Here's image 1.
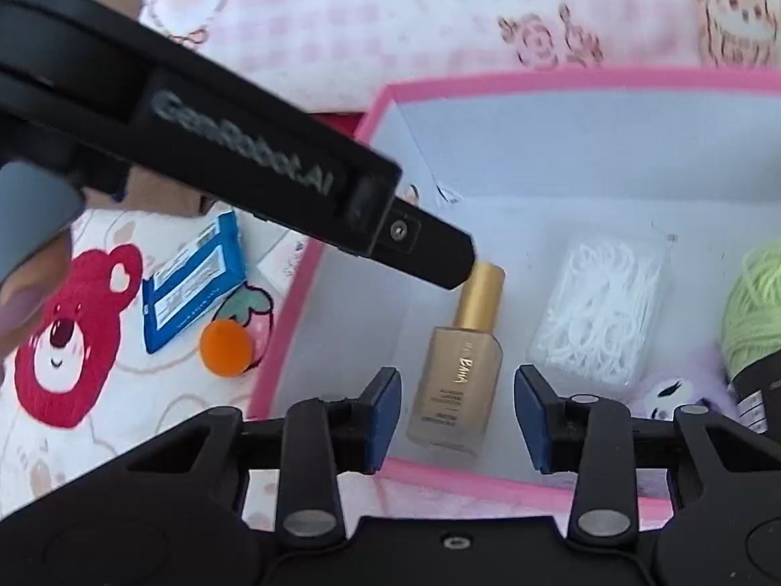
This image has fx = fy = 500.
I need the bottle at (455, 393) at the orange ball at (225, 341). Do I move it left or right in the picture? Left.
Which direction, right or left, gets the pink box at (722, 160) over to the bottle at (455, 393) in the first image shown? Left.
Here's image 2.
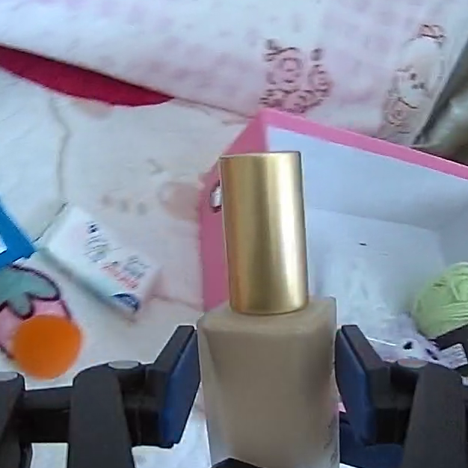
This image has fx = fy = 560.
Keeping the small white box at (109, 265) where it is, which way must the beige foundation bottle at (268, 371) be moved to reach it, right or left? Left.
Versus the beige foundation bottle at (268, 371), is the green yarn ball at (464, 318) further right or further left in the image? Right.
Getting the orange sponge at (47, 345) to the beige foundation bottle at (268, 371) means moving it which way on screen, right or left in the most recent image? Right.
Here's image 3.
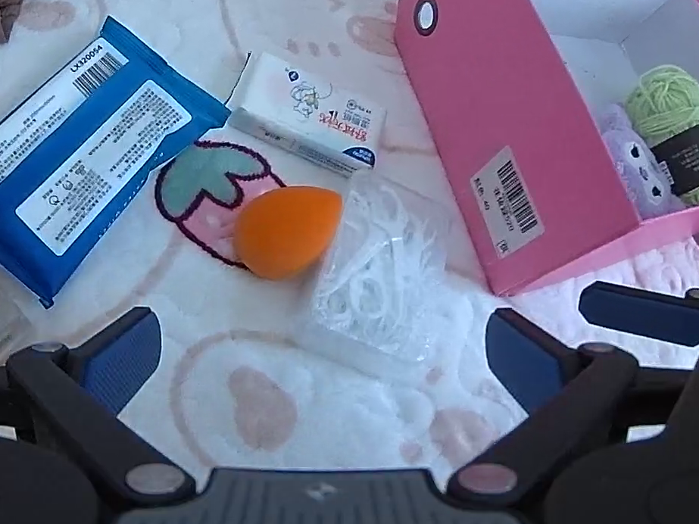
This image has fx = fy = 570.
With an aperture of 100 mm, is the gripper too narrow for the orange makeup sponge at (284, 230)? Nope.
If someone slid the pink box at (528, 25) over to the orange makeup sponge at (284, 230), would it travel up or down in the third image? Down.
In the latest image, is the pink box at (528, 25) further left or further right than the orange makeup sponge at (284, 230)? Right.
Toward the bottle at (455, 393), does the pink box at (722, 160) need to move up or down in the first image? Down.
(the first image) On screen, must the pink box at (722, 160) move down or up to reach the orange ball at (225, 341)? Down.
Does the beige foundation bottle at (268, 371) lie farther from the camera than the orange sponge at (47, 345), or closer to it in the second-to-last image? Closer.
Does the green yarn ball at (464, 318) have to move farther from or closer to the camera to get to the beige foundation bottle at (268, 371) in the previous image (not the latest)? Closer.
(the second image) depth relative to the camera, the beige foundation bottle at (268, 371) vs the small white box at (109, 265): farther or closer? Closer.
